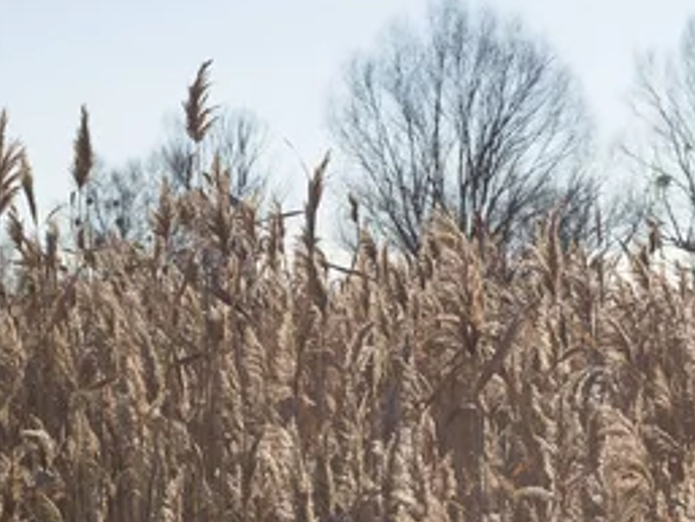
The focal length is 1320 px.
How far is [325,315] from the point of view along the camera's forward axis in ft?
13.2

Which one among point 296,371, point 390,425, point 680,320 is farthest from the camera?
point 680,320

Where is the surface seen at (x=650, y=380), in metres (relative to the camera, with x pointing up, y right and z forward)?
(-0.32, 0.82, 3.50)

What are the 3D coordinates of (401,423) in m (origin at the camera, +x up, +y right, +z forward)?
(-0.36, 0.12, 2.94)

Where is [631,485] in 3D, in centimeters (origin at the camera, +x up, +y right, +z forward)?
(-46, 58, 263)

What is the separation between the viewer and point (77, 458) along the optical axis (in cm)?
355

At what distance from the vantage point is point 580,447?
2.69 m

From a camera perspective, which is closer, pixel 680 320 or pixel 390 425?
pixel 390 425

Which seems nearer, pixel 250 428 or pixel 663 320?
pixel 250 428

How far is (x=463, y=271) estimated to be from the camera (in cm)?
319

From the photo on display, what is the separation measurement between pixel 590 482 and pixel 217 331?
1.51 meters

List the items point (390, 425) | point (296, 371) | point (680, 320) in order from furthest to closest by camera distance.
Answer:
point (680, 320), point (296, 371), point (390, 425)

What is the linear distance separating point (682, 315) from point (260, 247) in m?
1.50

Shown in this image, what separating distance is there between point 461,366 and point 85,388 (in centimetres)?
112

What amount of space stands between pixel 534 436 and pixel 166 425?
41.8 inches

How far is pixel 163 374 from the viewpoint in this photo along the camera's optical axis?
381cm

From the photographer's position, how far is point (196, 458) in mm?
3527

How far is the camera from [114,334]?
412cm

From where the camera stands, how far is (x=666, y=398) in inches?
127

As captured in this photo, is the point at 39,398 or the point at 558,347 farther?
the point at 39,398

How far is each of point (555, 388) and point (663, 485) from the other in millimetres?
406

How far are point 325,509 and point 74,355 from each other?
5.54 feet

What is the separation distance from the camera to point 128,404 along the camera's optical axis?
11.2 ft
